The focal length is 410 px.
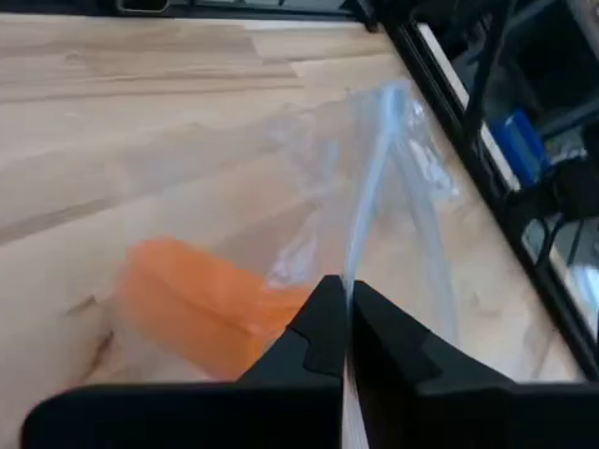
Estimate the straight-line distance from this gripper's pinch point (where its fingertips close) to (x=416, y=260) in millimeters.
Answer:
356

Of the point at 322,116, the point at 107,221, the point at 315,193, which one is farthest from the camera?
the point at 322,116

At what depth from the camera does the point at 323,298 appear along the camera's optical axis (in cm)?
9.1

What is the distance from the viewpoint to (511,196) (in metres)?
0.608

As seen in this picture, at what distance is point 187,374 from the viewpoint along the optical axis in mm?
247

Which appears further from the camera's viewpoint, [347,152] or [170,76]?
[347,152]

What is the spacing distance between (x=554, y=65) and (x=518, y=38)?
0.333m

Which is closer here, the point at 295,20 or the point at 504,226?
the point at 295,20

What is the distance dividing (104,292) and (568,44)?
294.8cm

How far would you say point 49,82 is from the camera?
25.7cm

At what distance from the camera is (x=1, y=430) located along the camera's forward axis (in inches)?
7.30

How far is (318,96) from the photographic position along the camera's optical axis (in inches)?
17.27

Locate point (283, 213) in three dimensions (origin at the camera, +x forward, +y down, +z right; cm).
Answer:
(34.5, -0.9, -1.3)

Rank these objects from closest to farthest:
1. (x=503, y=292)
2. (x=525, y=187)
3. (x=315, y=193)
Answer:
(x=315, y=193), (x=503, y=292), (x=525, y=187)

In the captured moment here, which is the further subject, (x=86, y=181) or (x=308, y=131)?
(x=308, y=131)

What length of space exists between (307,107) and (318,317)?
14.39 inches

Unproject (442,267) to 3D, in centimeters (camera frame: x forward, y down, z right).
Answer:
(47.3, 5.1, 16.8)

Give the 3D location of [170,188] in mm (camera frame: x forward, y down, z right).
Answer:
(285, -25, -91)

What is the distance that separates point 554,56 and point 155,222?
2930mm

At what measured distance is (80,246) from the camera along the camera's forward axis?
0.235m

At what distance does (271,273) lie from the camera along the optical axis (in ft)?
1.032

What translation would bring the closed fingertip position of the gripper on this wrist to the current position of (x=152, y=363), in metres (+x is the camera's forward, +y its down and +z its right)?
(0.128, 0.062, -0.098)

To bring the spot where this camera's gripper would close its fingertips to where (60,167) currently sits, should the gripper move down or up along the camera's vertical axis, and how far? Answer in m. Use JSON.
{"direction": "up", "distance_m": 0.053}

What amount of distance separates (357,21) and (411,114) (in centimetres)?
14.9

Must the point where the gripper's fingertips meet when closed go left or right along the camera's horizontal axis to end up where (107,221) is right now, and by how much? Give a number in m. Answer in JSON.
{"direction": "left", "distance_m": 0.130}

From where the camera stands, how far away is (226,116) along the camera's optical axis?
343 millimetres

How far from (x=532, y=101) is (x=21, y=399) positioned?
9.707 ft
